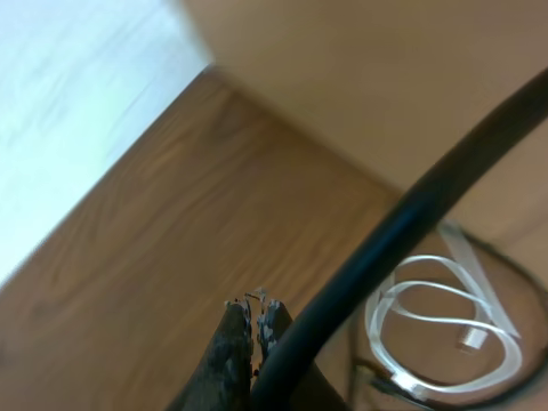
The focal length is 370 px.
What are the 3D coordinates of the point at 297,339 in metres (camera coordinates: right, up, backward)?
(0.004, -0.023, -0.064)

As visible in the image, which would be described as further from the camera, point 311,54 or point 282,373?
point 311,54

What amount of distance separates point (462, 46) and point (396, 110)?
87 millimetres

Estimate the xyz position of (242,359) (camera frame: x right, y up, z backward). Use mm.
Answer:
(-6, -27, -66)

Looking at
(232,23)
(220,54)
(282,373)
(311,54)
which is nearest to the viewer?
(282,373)

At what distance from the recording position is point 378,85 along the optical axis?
0.845ft

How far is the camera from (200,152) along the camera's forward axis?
475mm

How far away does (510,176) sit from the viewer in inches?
10.00

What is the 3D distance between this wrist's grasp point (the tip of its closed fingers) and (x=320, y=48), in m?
0.236

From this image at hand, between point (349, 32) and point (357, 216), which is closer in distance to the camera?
point (349, 32)

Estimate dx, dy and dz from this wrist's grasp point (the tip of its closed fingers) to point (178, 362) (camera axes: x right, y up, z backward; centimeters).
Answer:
(-9.5, -13.3, -29.4)

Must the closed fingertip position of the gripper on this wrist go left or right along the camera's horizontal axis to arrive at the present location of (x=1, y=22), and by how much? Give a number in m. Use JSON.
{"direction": "left", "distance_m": 0.235}

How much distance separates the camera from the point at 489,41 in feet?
0.556

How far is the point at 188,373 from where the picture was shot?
383mm

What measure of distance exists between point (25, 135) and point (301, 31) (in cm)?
31.7

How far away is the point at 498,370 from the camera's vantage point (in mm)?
325

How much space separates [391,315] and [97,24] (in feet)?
1.366

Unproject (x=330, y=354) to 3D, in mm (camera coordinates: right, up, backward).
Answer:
(54, -143, -359)

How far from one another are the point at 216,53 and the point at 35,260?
36.3cm

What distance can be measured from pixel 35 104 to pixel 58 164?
8.6 centimetres

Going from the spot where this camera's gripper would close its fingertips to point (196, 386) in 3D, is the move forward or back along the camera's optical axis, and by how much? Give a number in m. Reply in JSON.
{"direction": "back", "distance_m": 0.037}

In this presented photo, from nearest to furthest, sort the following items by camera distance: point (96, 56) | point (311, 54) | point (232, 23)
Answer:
point (311, 54), point (232, 23), point (96, 56)

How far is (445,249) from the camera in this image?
367 mm

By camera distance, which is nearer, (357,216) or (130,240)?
(357,216)

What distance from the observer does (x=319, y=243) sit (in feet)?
1.310

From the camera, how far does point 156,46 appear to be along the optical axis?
1.449 ft

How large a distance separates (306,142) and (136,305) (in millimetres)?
278
